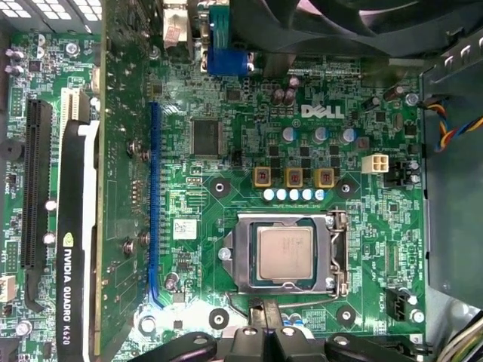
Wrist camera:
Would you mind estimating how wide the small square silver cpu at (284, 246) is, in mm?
32 mm
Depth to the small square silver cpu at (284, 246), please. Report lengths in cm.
16.9 cm
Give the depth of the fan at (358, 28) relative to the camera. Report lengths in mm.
122 mm
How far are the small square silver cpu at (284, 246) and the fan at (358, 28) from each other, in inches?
4.4 in
